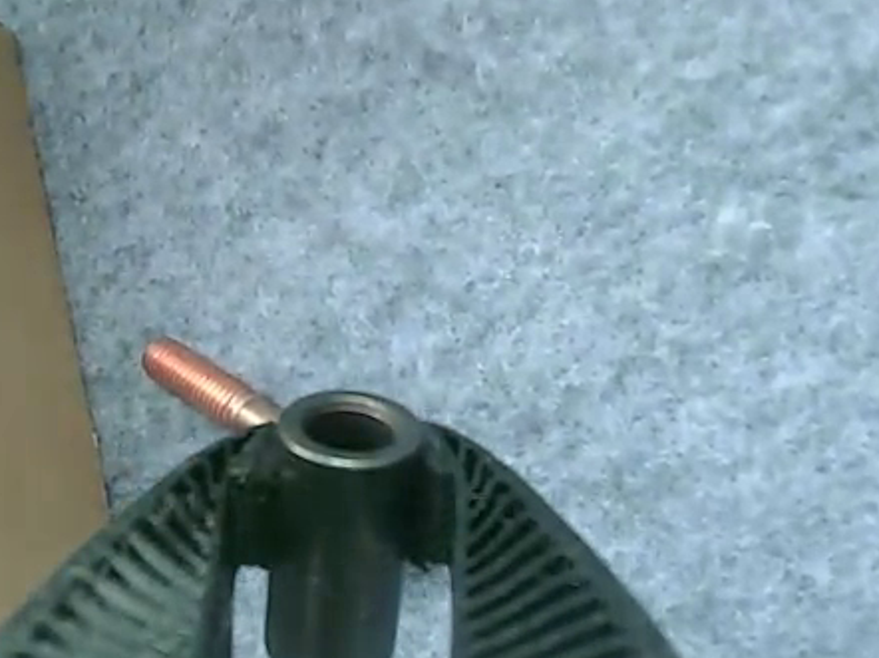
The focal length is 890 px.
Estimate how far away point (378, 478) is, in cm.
10.8
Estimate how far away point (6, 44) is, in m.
0.225
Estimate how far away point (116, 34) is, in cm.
22.0
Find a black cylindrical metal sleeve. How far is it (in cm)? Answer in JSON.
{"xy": [356, 432], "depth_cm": 12.1}
